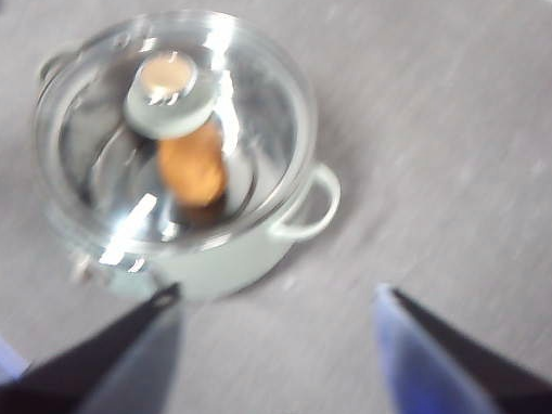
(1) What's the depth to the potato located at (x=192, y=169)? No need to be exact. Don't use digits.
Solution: Four hundred forty-one millimetres
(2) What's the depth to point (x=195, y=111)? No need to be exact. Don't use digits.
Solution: Three hundred eighty-six millimetres
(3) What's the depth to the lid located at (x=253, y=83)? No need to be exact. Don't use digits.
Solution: Four hundred seventy-five millimetres
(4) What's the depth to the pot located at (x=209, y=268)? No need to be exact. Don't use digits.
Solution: Four hundred four millimetres
